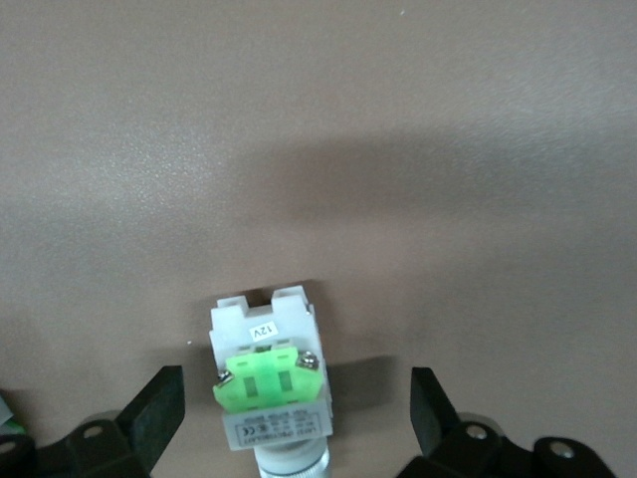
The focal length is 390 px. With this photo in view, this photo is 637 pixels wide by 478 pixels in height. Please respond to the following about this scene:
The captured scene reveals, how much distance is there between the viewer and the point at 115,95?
0.458 ft

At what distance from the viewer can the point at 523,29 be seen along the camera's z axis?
0.14 m

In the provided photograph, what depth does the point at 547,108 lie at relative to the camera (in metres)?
0.14

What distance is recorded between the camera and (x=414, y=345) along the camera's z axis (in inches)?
6.26

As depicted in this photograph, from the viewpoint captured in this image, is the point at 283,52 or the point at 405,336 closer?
the point at 283,52

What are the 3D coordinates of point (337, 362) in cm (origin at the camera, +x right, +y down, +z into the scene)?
(0.7, 5.0, 16.0)

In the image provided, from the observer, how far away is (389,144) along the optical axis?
0.14 metres

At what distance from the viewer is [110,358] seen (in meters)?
0.16

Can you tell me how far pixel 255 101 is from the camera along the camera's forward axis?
14.1cm

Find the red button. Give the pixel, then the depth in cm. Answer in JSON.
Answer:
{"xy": [271, 383], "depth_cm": 13.2}

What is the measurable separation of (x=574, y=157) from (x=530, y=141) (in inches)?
0.75

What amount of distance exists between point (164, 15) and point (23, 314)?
0.13 metres

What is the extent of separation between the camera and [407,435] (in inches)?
6.56

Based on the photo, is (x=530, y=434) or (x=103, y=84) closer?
(x=103, y=84)

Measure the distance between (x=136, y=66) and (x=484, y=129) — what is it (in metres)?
0.13

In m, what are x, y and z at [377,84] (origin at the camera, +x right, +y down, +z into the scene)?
(0.021, -0.058, 0.141)

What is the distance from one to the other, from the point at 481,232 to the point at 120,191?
0.14m
